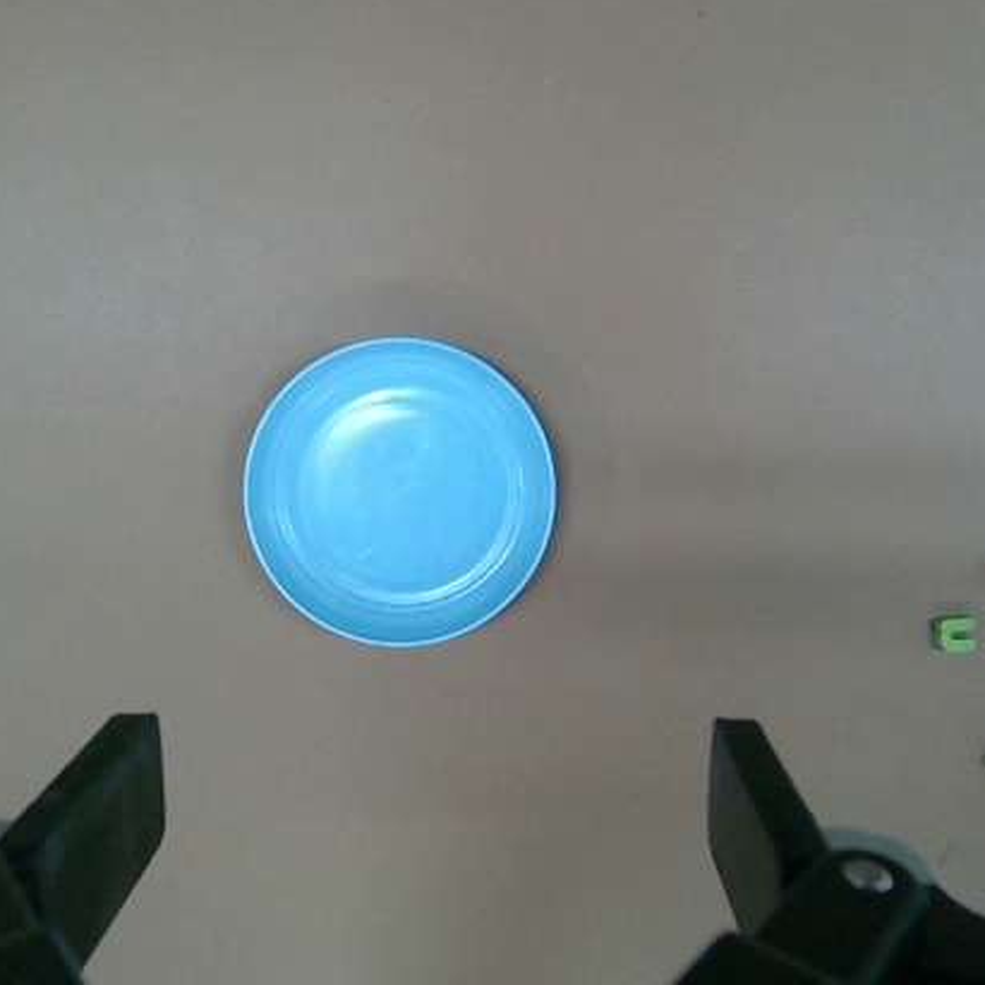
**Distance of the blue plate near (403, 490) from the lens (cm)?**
Roughly 61.5 centimetres.

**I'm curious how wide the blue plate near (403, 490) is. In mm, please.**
Around 202 millimetres across.

